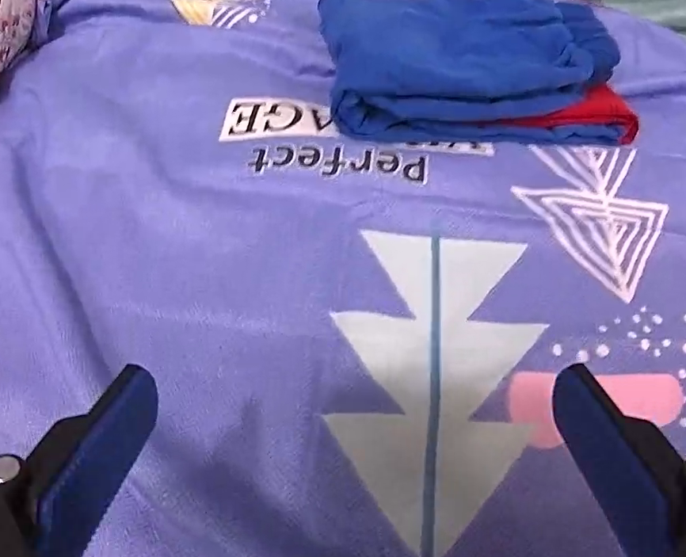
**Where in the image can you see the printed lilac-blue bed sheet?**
x=162, y=280

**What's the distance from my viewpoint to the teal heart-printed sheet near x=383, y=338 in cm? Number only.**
no teal heart-printed sheet in this image

